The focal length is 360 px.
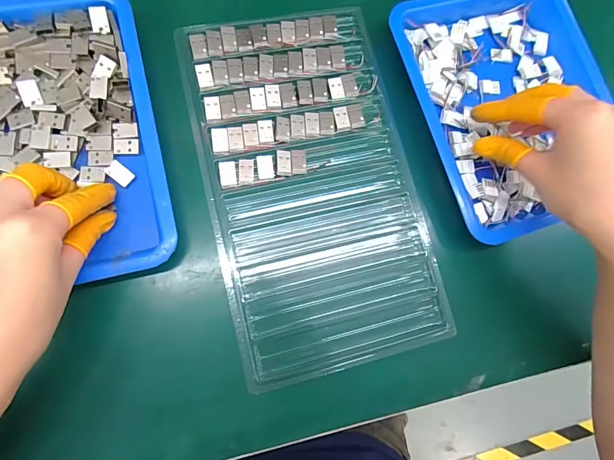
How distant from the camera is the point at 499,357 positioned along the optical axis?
0.296 metres

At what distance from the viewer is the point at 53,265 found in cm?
20.0

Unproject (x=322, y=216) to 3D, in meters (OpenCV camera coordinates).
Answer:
(0.012, -0.011, 0.296)

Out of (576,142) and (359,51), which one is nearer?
(576,142)

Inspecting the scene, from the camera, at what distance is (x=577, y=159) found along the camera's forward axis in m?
0.229

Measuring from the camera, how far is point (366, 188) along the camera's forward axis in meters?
0.300

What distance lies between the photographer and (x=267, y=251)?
0.936 ft

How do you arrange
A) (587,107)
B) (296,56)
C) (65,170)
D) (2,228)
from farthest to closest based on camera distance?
(296,56), (65,170), (587,107), (2,228)

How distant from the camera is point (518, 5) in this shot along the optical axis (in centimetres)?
34.0

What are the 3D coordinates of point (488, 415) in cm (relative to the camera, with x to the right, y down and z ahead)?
(50.8, 52.0, 102.3)

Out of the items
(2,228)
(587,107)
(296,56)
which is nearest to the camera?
(2,228)

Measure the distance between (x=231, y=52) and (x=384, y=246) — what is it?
0.203 metres

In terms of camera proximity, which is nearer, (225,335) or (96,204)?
(96,204)

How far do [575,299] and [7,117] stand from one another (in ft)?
1.493

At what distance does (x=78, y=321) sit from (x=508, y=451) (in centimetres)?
118.5

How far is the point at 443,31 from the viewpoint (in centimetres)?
32.6

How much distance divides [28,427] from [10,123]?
0.214 meters

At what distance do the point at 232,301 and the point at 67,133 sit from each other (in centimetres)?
17.2

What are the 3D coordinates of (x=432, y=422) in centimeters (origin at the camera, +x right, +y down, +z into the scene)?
(34.9, 53.7, 101.8)

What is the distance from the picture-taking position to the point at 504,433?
1.016 m

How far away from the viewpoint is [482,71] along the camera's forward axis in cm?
33.3

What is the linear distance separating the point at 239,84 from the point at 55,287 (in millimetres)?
197
